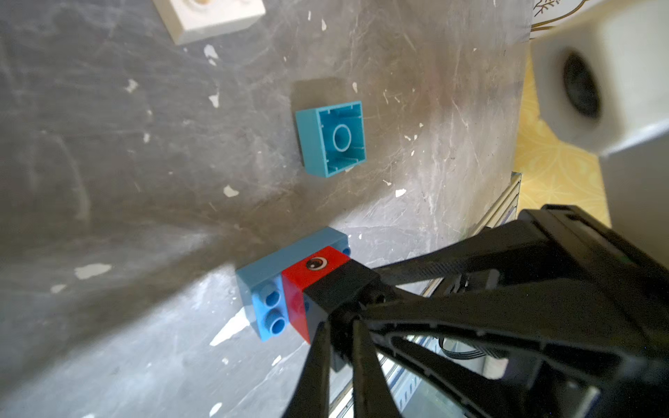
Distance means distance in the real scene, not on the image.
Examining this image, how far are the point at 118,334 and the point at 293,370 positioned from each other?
0.107 meters

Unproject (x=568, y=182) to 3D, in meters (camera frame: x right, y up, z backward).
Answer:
(0.479, 0.038, -0.482)

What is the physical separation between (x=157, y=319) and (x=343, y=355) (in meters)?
0.081

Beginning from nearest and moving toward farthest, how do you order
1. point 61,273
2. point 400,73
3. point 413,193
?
point 61,273 < point 400,73 < point 413,193

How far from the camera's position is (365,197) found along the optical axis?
0.586 ft

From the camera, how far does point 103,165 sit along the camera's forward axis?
81 mm

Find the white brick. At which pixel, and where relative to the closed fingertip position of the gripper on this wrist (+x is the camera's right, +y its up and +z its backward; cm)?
(213, 18), offset (-4.2, 10.9, 1.6)

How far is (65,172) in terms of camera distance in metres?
0.075

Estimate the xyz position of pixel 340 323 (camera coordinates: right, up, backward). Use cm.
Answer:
(0.2, -4.6, -9.4)

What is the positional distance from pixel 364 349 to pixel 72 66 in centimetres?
12.4

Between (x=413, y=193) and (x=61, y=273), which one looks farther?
(x=413, y=193)

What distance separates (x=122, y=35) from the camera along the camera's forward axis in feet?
0.256

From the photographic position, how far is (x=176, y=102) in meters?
0.091

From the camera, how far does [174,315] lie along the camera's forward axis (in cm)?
10.5

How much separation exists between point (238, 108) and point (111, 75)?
0.138 ft

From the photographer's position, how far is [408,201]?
224mm

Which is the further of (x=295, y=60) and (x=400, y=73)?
(x=400, y=73)

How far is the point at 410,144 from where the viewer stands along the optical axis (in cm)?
20.7
